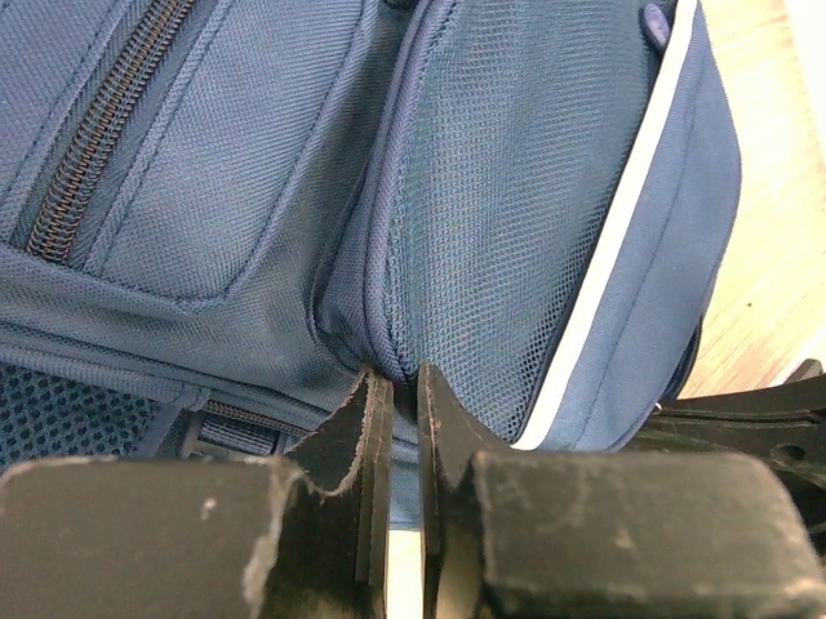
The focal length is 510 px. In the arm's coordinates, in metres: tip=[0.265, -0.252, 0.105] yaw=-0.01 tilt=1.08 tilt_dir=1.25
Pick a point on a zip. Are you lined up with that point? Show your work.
Zip: at (61, 212)
Where the gripper would land if it went straight down: (402, 374)
Gap right in the picture: about -0.086 m
Gap up in the picture: about 0.035 m
Picture right, in the arm's axes = (cos(yaw), sin(yaw)) = (cos(-0.01), sin(-0.01)) = (1.000, -0.010)
Picture up, in the arm's axes = (-sin(yaw), cos(yaw)) = (0.010, 1.000)
Move = gap right * picture right + gap up * picture up = -0.086 * (1.000, -0.010) + 0.035 * (0.010, 1.000) = (-0.086, 0.036) m
Goal = tip + move = (0.265, -0.252) + (-0.086, 0.036) = (0.179, -0.216) m
Length of the move = sqrt((-0.086)^2 + 0.036^2) = 0.093 m
Lined up (within 0.02 m)? 0.093 >= 0.02, so no
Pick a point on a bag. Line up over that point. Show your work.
Bag: at (265, 196)
Where the gripper would land if it went straight down: (402, 374)
Gap right in the picture: about -0.042 m
Gap up in the picture: about 0.046 m
Picture right, in the arm's axes = (cos(yaw), sin(yaw)) = (cos(-0.01), sin(-0.01)) = (1.000, -0.010)
Picture up, in the arm's axes = (-sin(yaw), cos(yaw)) = (0.010, 1.000)
Move = gap right * picture right + gap up * picture up = -0.042 * (1.000, -0.010) + 0.046 * (0.010, 1.000) = (-0.042, 0.046) m
Goal = tip + move = (0.265, -0.252) + (-0.042, 0.046) = (0.223, -0.206) m
Length of the move = sqrt((-0.042)^2 + 0.046^2) = 0.062 m
Lined up to begin with (within 0.02 m)? 0.062 >= 0.02, so no
